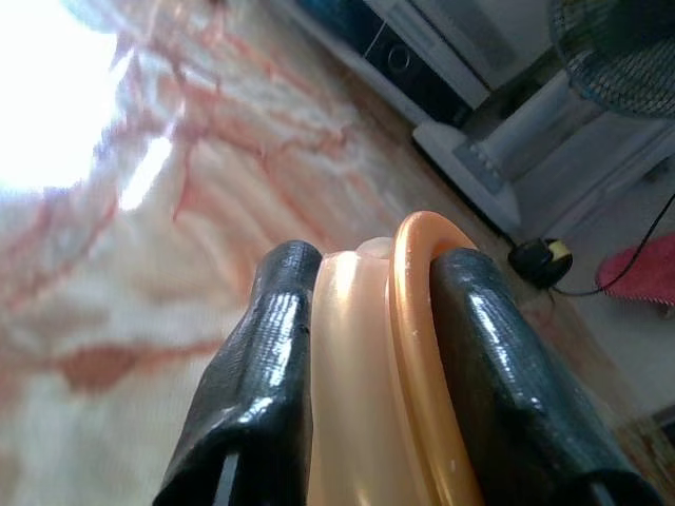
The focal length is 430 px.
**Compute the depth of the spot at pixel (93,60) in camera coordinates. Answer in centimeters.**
22.0 cm

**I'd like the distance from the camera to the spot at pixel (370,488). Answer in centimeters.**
6.6 cm

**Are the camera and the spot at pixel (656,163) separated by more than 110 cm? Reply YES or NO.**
NO

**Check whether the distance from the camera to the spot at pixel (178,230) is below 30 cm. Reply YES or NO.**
YES

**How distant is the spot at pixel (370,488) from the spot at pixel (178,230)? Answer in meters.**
0.142 m

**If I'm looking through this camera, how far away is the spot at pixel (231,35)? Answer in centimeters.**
40.4 cm

